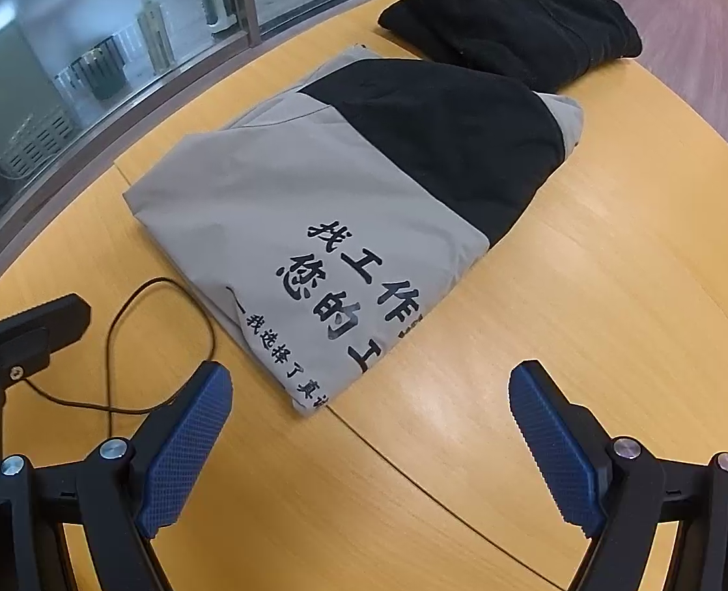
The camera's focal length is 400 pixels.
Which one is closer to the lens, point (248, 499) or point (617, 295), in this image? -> point (248, 499)
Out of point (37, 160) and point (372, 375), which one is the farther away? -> point (37, 160)
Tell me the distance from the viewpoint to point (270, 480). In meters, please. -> 0.307
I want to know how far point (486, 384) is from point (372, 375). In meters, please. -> 0.101
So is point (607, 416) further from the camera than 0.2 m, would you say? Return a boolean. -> true
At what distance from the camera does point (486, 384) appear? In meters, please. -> 0.337
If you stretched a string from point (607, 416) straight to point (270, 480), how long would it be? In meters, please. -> 0.316
